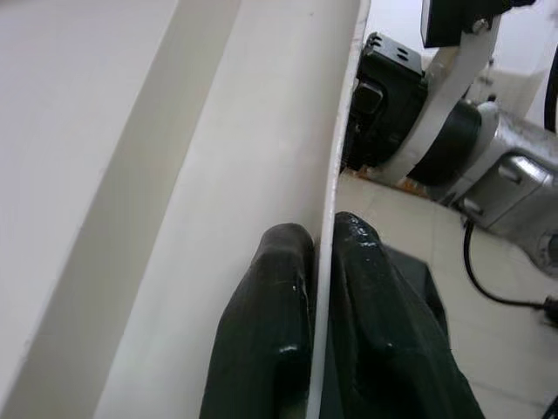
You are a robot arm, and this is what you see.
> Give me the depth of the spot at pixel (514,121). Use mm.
168 millimetres
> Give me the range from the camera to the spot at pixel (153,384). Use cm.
11.0 centimetres
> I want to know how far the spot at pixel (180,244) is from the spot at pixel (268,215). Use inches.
1.3 inches
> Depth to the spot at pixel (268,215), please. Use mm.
133 millimetres
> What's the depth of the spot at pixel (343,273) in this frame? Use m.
0.069 metres
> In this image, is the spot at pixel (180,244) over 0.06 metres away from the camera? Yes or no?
yes
